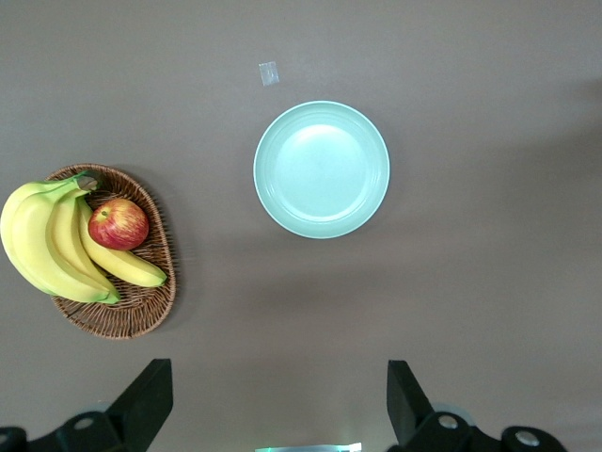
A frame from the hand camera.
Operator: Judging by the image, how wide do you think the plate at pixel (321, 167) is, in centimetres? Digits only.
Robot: 19.5
